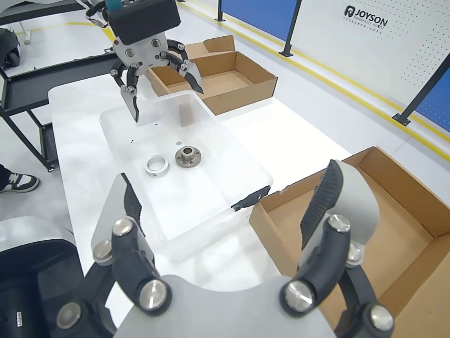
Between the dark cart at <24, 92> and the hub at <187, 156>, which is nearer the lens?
That's the hub.

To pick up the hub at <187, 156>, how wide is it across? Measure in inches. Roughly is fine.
2 in wide.

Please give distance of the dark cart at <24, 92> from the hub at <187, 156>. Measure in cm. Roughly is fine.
My estimate is 126 cm.

